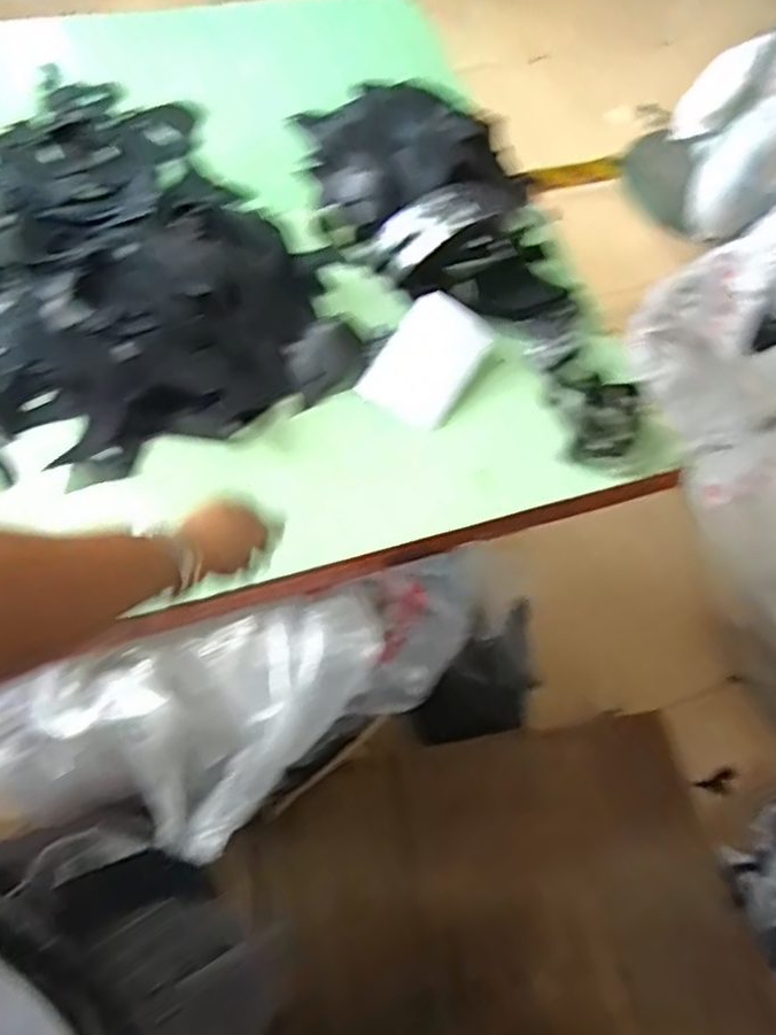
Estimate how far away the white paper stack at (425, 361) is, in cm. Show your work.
Edge pixels: (466, 309), (392, 416)
True size: about 16.6 cm
Apparent size = sqrt((466 - 392)^2 + (416 - 309)^2) = 130 px
Focal length: about 750 px
Depth = focal length * true size / apparent size = 750 * 16.6 / 130 = 95.8 cm
